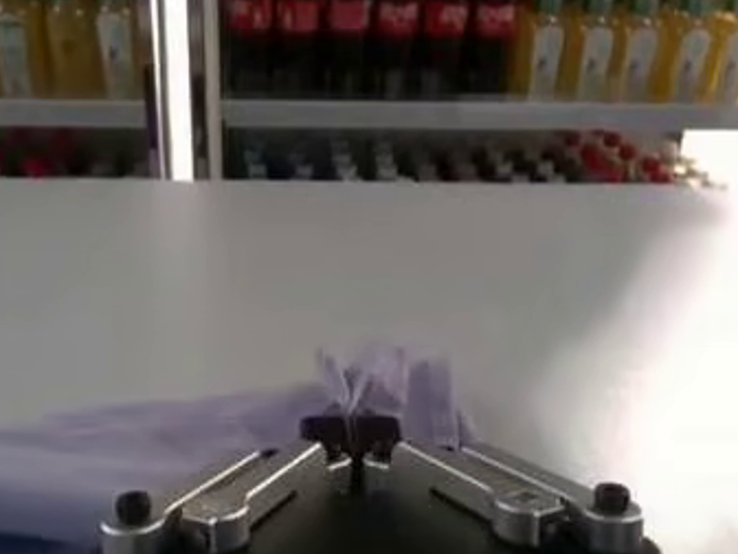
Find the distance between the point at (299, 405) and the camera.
Approximately 31.2 centimeters.
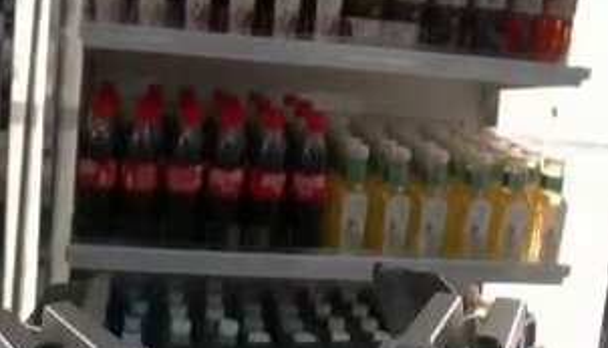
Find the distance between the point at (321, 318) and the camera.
Approximately 125.1 centimeters.
